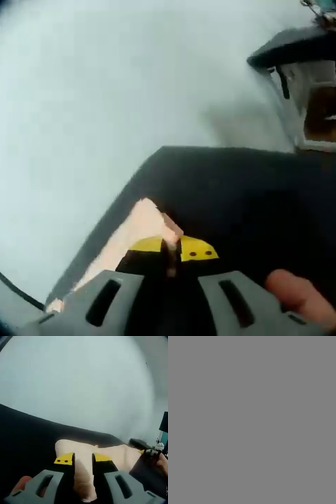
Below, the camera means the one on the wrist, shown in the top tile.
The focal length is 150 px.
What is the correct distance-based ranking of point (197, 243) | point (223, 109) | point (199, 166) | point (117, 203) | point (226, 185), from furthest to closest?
point (223, 109), point (117, 203), point (199, 166), point (226, 185), point (197, 243)

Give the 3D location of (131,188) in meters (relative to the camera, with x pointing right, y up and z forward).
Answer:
(-0.102, -0.057, 0.400)

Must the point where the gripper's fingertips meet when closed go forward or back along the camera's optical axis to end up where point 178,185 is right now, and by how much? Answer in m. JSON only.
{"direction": "forward", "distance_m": 0.089}

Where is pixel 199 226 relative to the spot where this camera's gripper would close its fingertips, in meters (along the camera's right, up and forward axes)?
(0.012, 0.000, 0.001)

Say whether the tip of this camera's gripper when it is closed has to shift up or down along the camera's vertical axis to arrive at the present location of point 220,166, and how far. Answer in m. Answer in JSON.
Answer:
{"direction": "up", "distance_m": 0.057}

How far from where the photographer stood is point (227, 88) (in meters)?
0.515

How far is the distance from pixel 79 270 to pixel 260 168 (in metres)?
0.484

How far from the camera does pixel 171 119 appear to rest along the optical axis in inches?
18.63

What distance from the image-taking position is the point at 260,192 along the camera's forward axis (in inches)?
4.01

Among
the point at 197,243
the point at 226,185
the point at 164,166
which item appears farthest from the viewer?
the point at 164,166

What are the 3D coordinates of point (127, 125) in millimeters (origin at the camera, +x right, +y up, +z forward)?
(-126, 133, 434)

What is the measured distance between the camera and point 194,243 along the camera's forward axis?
95 millimetres

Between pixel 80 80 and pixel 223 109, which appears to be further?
pixel 223 109

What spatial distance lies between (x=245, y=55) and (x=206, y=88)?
0.369 meters

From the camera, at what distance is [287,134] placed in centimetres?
67.5

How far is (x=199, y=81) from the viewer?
0.475m

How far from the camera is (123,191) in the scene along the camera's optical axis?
17.83 inches

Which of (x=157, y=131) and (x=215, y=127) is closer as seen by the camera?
(x=157, y=131)

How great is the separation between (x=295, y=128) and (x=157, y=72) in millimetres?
849

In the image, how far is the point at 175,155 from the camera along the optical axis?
1.048 ft

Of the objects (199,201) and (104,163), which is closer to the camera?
(199,201)

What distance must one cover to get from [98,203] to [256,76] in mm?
906

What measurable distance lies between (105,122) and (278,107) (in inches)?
35.49

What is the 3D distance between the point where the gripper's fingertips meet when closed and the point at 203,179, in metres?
0.069

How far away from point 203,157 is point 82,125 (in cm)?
37.9

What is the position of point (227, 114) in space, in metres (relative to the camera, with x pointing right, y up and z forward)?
(0.244, 0.221, 0.543)

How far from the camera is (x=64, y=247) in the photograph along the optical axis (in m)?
0.421
